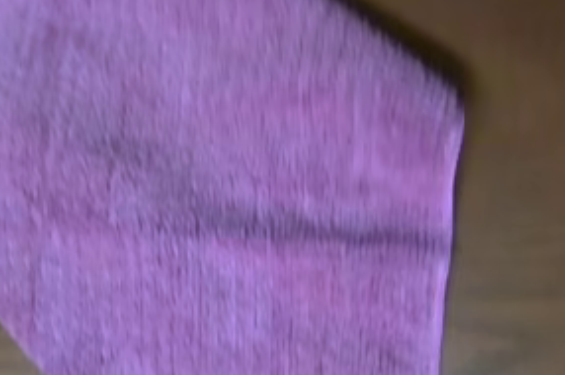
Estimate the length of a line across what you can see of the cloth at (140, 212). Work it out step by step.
True span ≈ 20.6 cm
Opposite edges: (14, 339), (345, 8)
Span in the image = sqrt((345 - 14)^2 + (339 - 8)^2) = 468 px
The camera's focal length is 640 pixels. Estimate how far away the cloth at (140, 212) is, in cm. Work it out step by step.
Depth = focal length * true span / span in the image = 640 * 20.6 / 468 = 28.2 cm
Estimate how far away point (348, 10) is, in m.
0.239
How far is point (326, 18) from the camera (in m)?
0.241
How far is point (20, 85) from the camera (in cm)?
28.5
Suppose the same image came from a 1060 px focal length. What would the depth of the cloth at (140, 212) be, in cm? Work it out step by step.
Depth = focal length * true span / span in the image = 1060 * 20.6 / 468 = 46.7 cm
